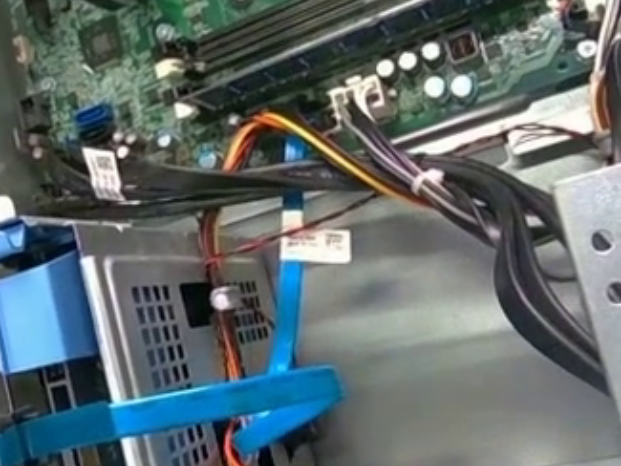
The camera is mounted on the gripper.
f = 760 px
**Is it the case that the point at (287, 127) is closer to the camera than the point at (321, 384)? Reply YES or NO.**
NO.

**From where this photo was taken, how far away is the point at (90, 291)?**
202mm.

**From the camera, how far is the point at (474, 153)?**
312mm.

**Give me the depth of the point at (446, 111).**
310mm.

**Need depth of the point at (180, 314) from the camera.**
248mm.

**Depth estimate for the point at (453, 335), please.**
322mm.

